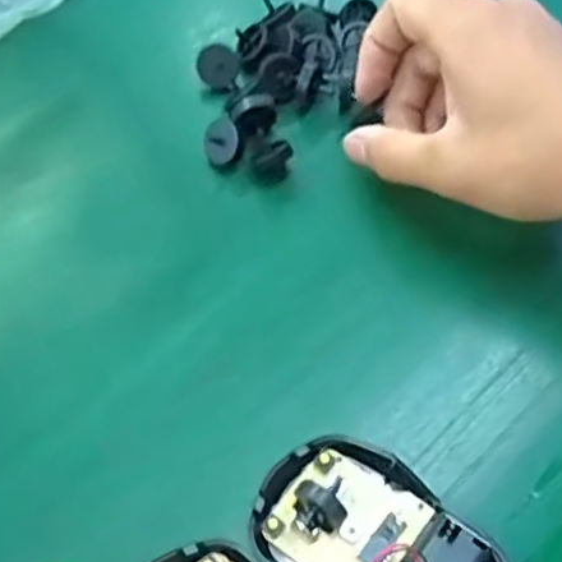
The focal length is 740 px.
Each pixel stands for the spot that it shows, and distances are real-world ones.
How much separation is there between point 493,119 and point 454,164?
0.02 m

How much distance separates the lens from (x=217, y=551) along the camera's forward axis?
252mm

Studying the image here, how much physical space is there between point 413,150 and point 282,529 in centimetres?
15.2

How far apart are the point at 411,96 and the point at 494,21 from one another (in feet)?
0.20

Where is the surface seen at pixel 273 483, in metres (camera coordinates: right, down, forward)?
(-0.002, 0.074, 0.262)

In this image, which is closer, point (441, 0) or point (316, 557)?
point (316, 557)

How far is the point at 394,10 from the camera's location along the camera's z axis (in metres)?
0.31

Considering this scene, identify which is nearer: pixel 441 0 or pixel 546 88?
pixel 546 88

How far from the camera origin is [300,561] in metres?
0.25

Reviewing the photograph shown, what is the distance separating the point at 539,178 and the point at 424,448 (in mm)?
108

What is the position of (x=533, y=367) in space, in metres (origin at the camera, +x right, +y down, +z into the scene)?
(0.102, 0.035, 0.292)

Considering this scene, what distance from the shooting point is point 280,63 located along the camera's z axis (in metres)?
0.36

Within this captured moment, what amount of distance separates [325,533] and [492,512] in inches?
2.47

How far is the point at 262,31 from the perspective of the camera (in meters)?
0.37

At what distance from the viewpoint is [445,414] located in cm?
28.5

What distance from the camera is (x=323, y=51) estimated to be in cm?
36.4

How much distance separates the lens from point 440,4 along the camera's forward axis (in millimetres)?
292

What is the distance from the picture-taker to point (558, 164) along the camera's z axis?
261 millimetres

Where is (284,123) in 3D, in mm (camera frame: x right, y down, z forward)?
(2, -74, 363)
